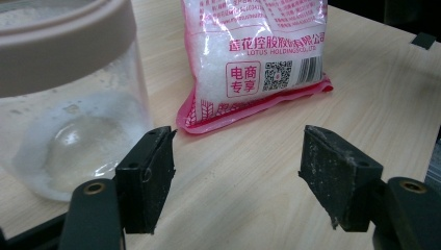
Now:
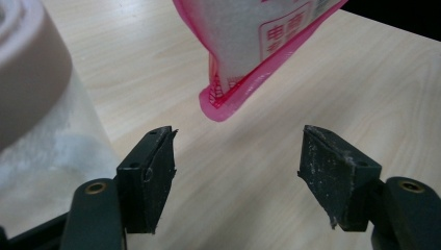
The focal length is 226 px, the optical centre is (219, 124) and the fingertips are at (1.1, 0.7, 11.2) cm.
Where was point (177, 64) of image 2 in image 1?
[178, 47]
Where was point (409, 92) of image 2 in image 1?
[379, 70]
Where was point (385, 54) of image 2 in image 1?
[362, 41]
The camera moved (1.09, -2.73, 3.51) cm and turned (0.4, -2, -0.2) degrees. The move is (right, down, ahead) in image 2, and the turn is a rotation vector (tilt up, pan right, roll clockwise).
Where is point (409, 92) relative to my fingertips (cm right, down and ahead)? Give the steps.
Same point in image 1: (379, 70)
Lens distortion: small
With the camera's turn undone = (379, 70) rotated by (-0.4, 2, 0.2) degrees = (391, 71)
Shift in y = 71 - 92 = -21 px
Pixels from centre = 71 - 124 = -53 px
Depth = (focal length * move down - pixels from centre * move ahead) / shift = (226 * (-2.73) - (-53) * 3.51) / (-21) = (-616.98 - (-186.03)) / (-21) = -430.95 / (-21) = 20.5 cm
Right of the camera ≈ 17.4 cm
Down from the camera ≈ -3.0 cm
From the fingertips = (right, down, depth) - fingertips = (17.4, -3.0, 20.5) - (1.1, 0.7, 11.2) = (16.3, -3.7, 9.3) cm
Would closing now pinch that exact spot? no
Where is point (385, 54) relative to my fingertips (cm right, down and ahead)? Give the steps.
Same point in image 1: (362, 41)
Lens distortion: small
With the camera's turn undone = (362, 41) rotated by (-0.4, 2, 0.2) degrees = (373, 41)
Shift in y = 41 - 54 = -13 px
Pixels from centre = 41 - 124 = -83 px
Depth = (focal length * move down - pixels from centre * move ahead) / shift = (226 * (-2.73) - (-83) * 3.51) / (-13) = (-616.98 - (-291.33)) / (-13) = -325.65 / (-13) = 25.0 cm
Right of the camera ≈ 18.6 cm
Down from the camera ≈ -7.8 cm
From the fingertips = (right, down, depth) - fingertips = (18.6, -7.8, 25.0) - (1.1, 0.7, 11.2) = (17.5, -8.5, 13.8) cm
Would closing now pinch that exact spot? no
